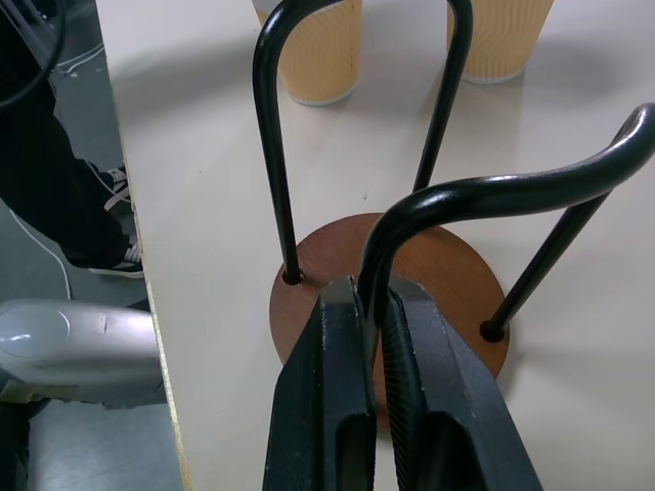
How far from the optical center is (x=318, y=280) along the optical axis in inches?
6.87

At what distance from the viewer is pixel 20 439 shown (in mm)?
322

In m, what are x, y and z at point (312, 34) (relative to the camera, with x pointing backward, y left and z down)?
(-0.239, 0.005, -0.126)

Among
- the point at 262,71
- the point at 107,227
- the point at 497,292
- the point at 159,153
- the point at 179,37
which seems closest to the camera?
the point at 262,71

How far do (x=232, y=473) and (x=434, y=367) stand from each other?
0.146 m

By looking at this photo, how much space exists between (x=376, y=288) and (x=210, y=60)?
32.3 centimetres

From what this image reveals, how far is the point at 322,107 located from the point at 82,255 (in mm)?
1012

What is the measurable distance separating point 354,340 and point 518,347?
0.468ft

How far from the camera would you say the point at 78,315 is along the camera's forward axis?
362 mm

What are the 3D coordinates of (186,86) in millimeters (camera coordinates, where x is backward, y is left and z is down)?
(-325, 109, -129)

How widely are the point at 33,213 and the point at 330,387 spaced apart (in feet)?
3.620

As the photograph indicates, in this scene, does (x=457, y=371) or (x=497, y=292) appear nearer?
(x=457, y=371)

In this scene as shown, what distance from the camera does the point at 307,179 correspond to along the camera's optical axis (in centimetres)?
25.4

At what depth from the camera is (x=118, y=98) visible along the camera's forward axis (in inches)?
12.75

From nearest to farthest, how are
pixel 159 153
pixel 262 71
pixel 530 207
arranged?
pixel 530 207 → pixel 262 71 → pixel 159 153

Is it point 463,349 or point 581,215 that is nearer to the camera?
point 463,349

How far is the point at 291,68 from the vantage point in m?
0.266

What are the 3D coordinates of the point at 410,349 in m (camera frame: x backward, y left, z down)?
(-0.068, -0.015, 0.017)

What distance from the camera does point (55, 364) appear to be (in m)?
0.326

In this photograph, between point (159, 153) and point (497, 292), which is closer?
point (497, 292)

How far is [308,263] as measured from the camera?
0.180 m

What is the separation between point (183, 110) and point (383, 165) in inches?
6.46

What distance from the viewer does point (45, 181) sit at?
90.3cm
